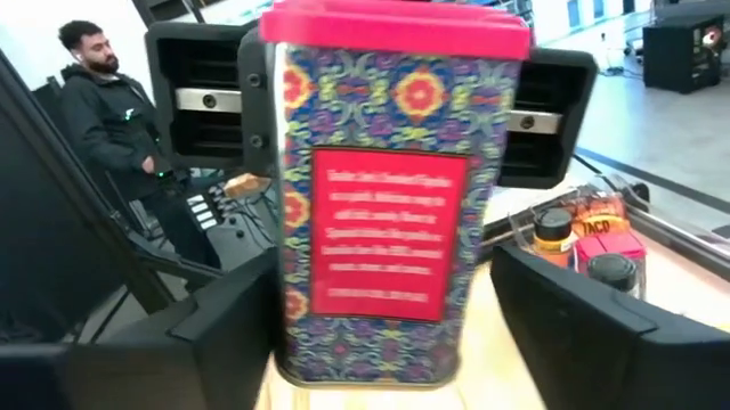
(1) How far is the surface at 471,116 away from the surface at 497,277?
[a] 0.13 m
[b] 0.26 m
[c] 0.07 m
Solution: [c]
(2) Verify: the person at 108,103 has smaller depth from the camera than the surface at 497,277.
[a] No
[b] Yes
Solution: [a]
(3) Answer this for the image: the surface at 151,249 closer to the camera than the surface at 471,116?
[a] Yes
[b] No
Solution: [b]
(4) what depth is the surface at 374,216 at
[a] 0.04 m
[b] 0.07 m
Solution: [b]
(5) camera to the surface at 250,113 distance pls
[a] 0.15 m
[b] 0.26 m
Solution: [a]
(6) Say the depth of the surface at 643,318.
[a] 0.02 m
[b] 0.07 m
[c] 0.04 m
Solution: [b]
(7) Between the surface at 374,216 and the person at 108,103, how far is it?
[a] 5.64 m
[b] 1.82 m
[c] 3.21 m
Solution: [b]
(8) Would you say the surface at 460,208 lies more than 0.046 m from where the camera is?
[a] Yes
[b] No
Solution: [a]
